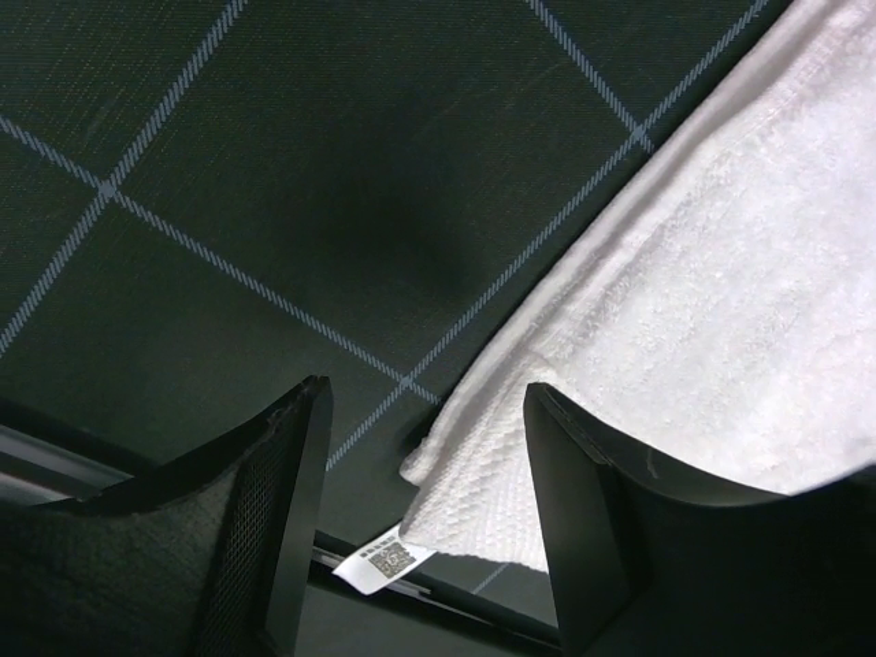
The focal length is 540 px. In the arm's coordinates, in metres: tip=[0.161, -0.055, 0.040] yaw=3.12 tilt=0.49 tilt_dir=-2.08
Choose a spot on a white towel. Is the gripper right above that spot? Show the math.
White towel: at (706, 320)
Going straight down, the gripper lands at: (405, 346)
Gap right in the picture ~ 0.113 m
Gap up in the picture ~ -0.001 m
Picture right, in the arm's axes = (cos(yaw), sin(yaw)) = (cos(3.12), sin(3.12)) = (-1.000, 0.022)
Picture up, in the arm's axes = (-sin(yaw), cos(yaw)) = (-0.022, -1.000)
Move = gap right * picture right + gap up * picture up = 0.113 * (-1.000, 0.022) + (-0.001) * (-0.022, -1.000) = (-0.113, 0.003) m
Goal = tip + move = (0.161, -0.055) + (-0.113, 0.003) = (0.048, -0.052) m
Distance to move = sqrt((-0.113)**2 + 0.003**2) = 0.113 m
Lined up (within 0.02 m)? 0.113 >= 0.02, so no
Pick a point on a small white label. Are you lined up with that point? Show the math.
Small white label: at (388, 557)
Going straight down, the gripper lands at: (405, 346)
Gap right in the picture ~ -0.009 m
Gap up in the picture ~ -0.099 m
Picture right, in the arm's axes = (cos(yaw), sin(yaw)) = (cos(3.12), sin(3.12)) = (-1.000, 0.022)
Picture up, in the arm's axes = (-sin(yaw), cos(yaw)) = (-0.022, -1.000)
Move = gap right * picture right + gap up * picture up = -0.009 * (-1.000, 0.022) + (-0.099) * (-0.022, -1.000) = (0.011, 0.099) m
Goal = tip + move = (0.161, -0.055) + (0.011, 0.099) = (0.172, 0.044) m
Distance to move = sqrt(0.011**2 + 0.099**2) = 0.100 m
Lined up (within 0.02 m)? 0.100 >= 0.02, so no
